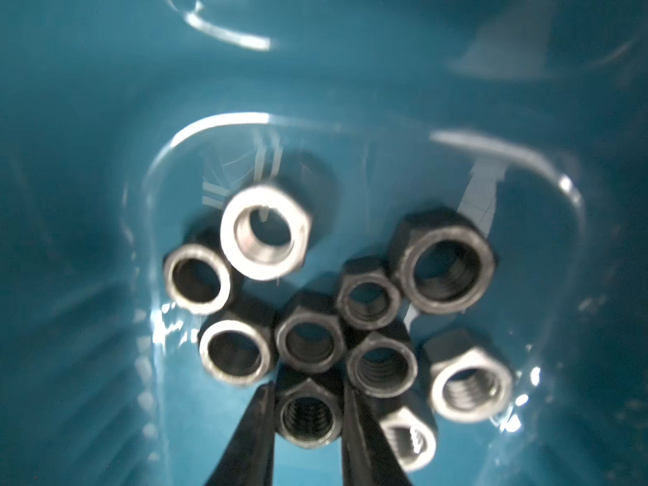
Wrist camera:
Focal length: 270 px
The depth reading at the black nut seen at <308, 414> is 0.090 metres.
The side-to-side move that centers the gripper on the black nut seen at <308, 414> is 0.002 metres to the left.
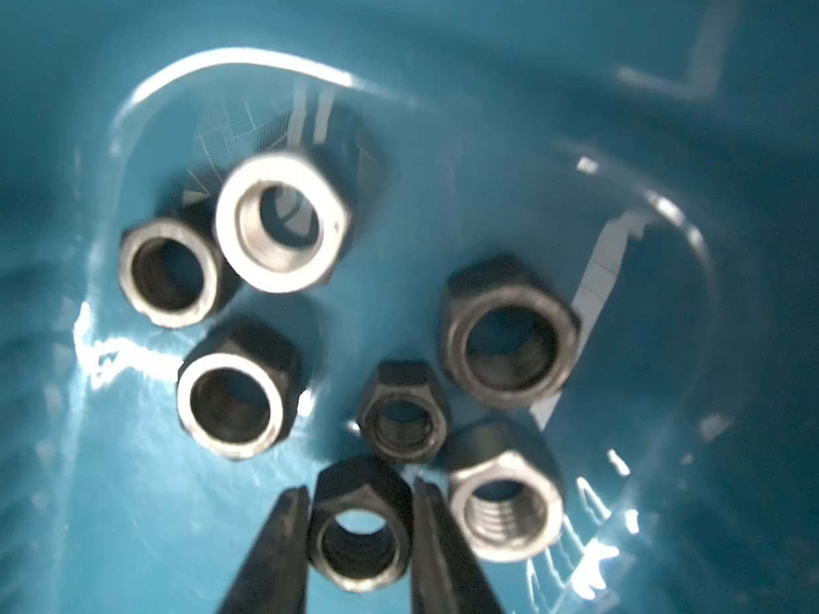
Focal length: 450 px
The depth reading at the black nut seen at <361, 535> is 0.096 metres.
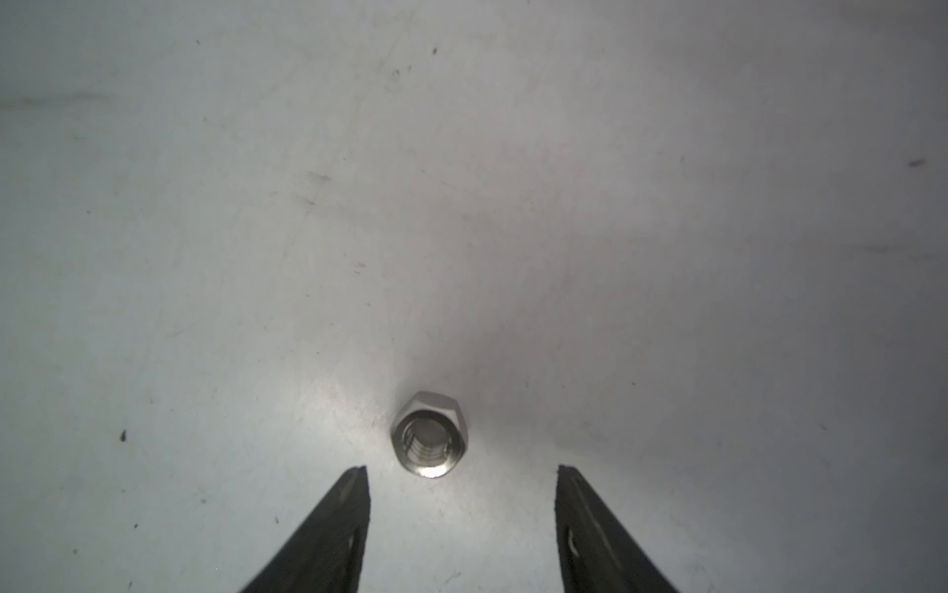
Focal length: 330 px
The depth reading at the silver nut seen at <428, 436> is 0.105 metres.
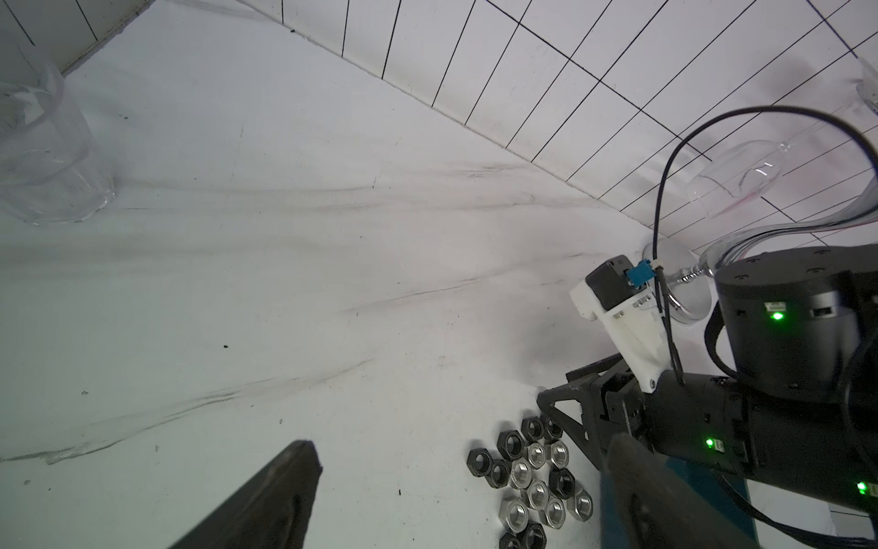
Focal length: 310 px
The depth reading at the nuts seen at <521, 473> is 0.306 metres.
